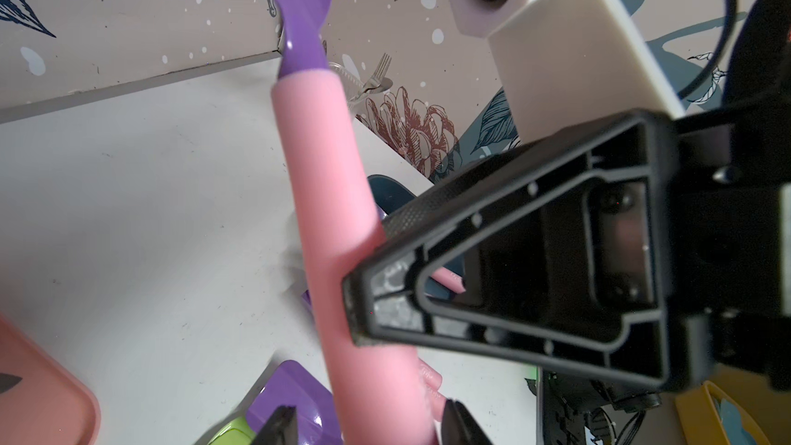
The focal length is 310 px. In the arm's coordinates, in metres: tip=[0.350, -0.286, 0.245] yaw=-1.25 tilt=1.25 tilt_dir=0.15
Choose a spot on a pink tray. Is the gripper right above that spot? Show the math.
Pink tray: at (13, 442)
Going straight down, the gripper lands at: (371, 414)
Error right in the picture: about -0.152 m
Error up in the picture: about 0.019 m (measured parallel to the ground, though from here the point appears below the landing spot)
Picture right, in the arm's axes = (cos(yaw), sin(yaw)) = (cos(-1.25), sin(-1.25)) = (0.315, -0.949)
Picture up, in the arm's axes = (-sin(yaw), cos(yaw)) = (0.949, 0.315)
Move = error right * picture right + error up * picture up = -0.152 * (0.315, -0.949) + 0.019 * (0.949, 0.315) = (-0.030, 0.150) m
Goal = tip + move = (0.350, -0.286) + (-0.030, 0.150) = (0.320, -0.136) m
Distance to move = sqrt((-0.030)^2 + 0.150^2) = 0.153 m
Lined up (within 0.02 m)? 0.153 >= 0.02, so no
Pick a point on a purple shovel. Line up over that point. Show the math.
Purple shovel: at (291, 388)
Going straight down, the gripper lands at: (371, 414)
Error right in the picture: about 0.023 m (measured parallel to the ground, though from here the point appears left of the landing spot)
Error up in the picture: about 0.070 m
Picture right, in the arm's axes = (cos(yaw), sin(yaw)) = (cos(-1.25), sin(-1.25)) = (0.315, -0.949)
Picture up, in the arm's axes = (-sin(yaw), cos(yaw)) = (0.949, 0.315)
Move = error right * picture right + error up * picture up = 0.023 * (0.315, -0.949) + 0.070 * (0.949, 0.315) = (0.074, 0.000) m
Goal = tip + move = (0.350, -0.286) + (0.074, 0.000) = (0.424, -0.286) m
Distance to move = sqrt(0.074^2 + 0.000^2) = 0.074 m
Lined up before the move (within 0.02 m)? 0.074 >= 0.02, so no
